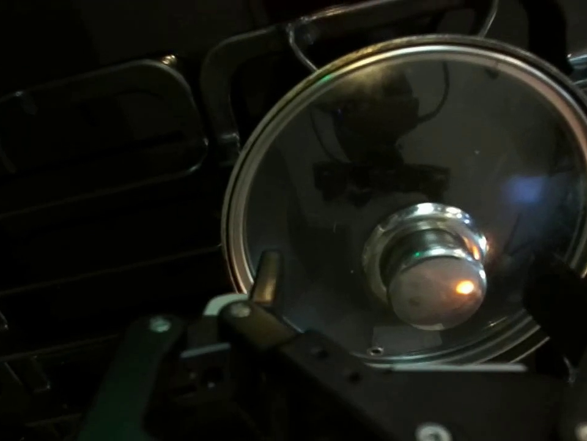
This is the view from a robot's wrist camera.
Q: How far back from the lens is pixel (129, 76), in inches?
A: Roughly 10.4 in.
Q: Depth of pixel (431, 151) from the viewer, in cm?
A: The depth is 21.4 cm.
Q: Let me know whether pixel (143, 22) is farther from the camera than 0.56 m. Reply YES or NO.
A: NO
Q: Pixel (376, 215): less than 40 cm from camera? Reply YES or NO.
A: YES
